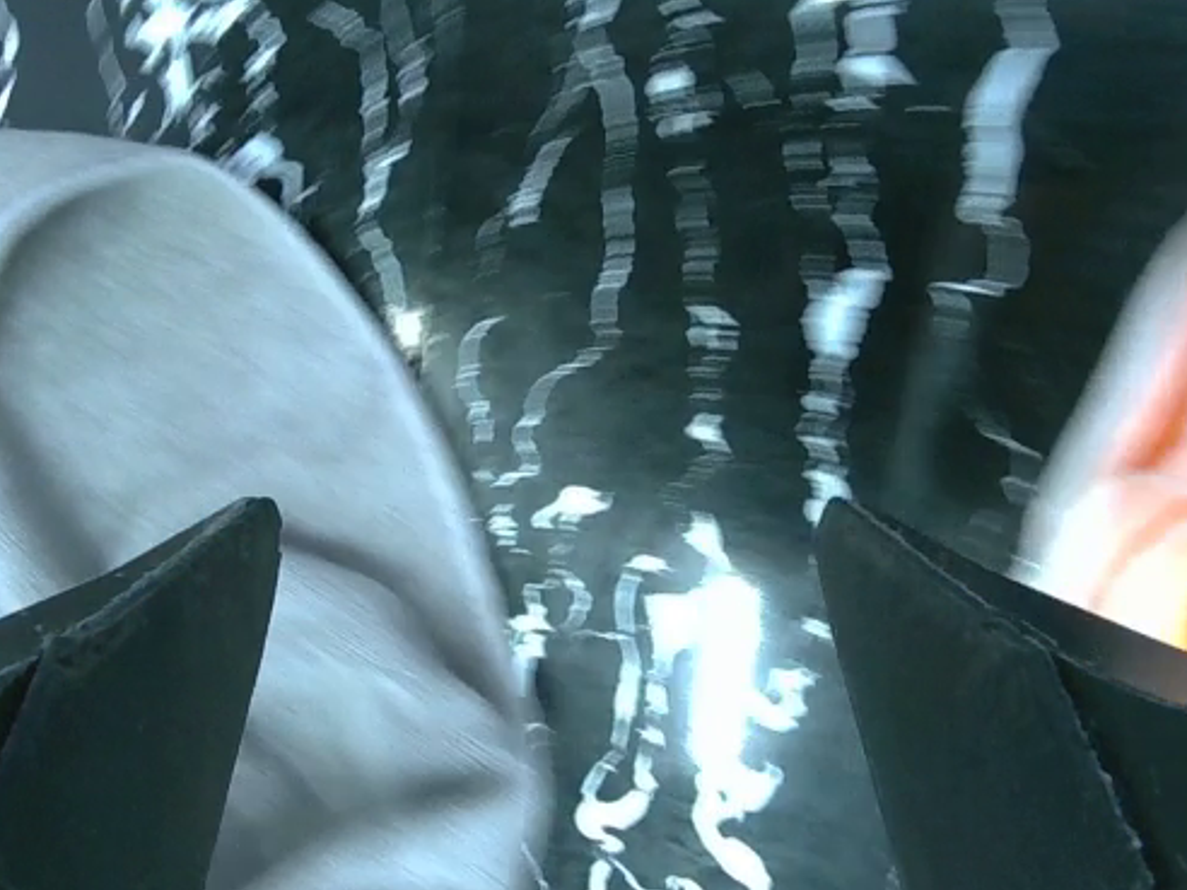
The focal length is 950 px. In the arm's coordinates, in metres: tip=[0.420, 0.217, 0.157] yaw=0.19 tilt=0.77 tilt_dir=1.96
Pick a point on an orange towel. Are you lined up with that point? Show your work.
Orange towel: pixel (1171, 522)
Going straight down, the gripper lands at: (644, 405)
Gap right in the picture ≈ 0.106 m
Gap up in the picture ≈ -0.006 m
Picture right, in the arm's axes = (cos(yaw), sin(yaw)) = (cos(0.19), sin(0.19)) = (0.982, 0.189)
Picture up, in the arm's axes = (-sin(yaw), cos(yaw)) = (-0.189, 0.982)
Move = gap right * picture right + gap up * picture up = 0.106 * (0.982, 0.189) + (-0.006) * (-0.189, 0.982) = (0.105, 0.014) m
New position = tip + move = (0.420, 0.217) + (0.105, 0.014) = (0.525, 0.231) m
Distance to move = sqrt(0.105^2 + 0.014^2) = 0.106 m
Lined up (within 0.02 m)? 0.106 >= 0.02, so no
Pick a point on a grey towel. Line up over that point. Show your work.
Grey towel: pixel (56, 346)
Going straight down, the gripper lands at: (644, 405)
Gap right in the picture ≈ -0.188 m
Gap up in the picture ≈ 0.020 m
Picture right, in the arm's axes = (cos(yaw), sin(yaw)) = (cos(0.19), sin(0.19)) = (0.982, 0.189)
Picture up, in the arm's axes = (-sin(yaw), cos(yaw)) = (-0.189, 0.982)
Move = gap right * picture right + gap up * picture up = -0.188 * (0.982, 0.189) + 0.020 * (-0.189, 0.982) = (-0.188, -0.016) m
New position = tip + move = (0.420, 0.217) + (-0.188, -0.016) = (0.232, 0.201) m
Distance to move = sqrt((-0.188)^2 + (-0.016)^2) = 0.189 m
Lined up to begin with (within 0.02 m)? 0.189 >= 0.02, so no
